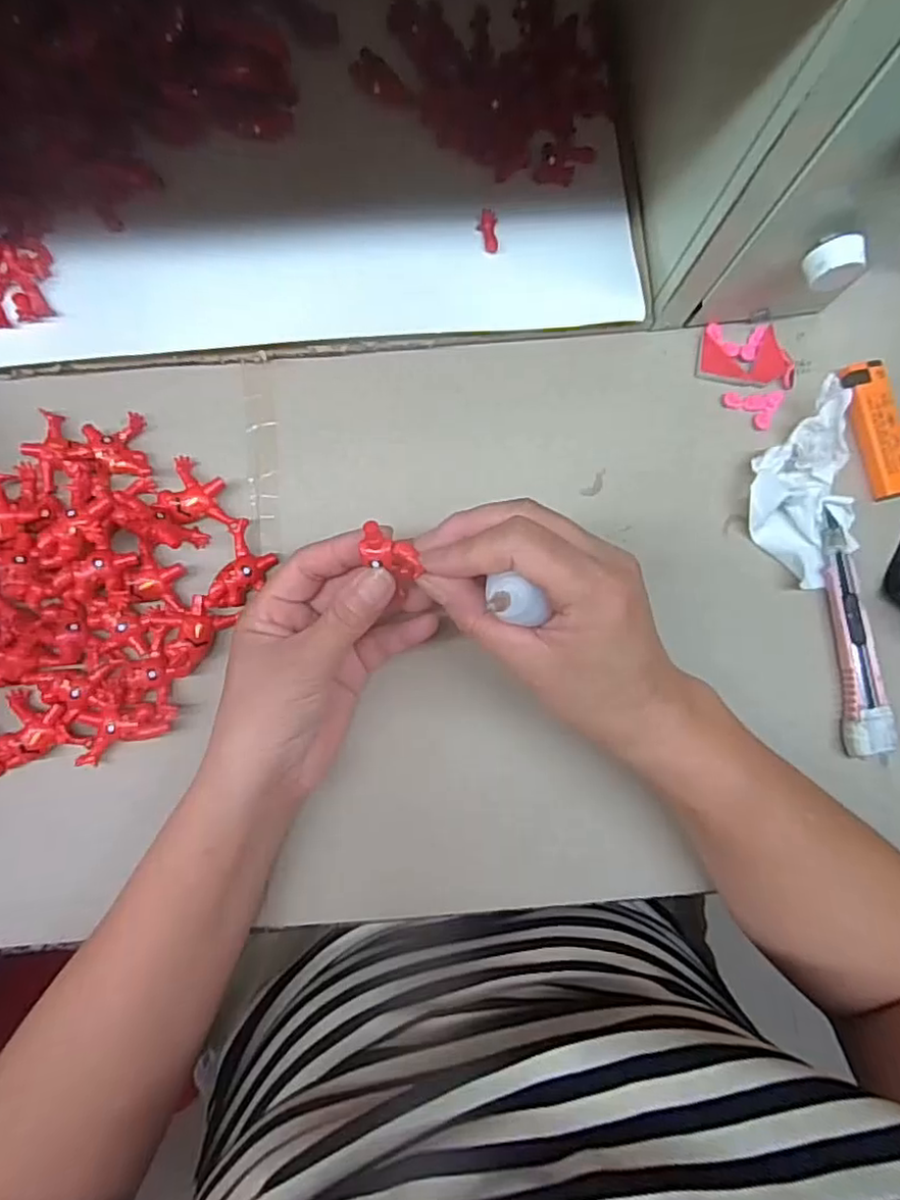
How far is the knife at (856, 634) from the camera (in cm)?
35.0
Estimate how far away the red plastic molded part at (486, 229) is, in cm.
35.8
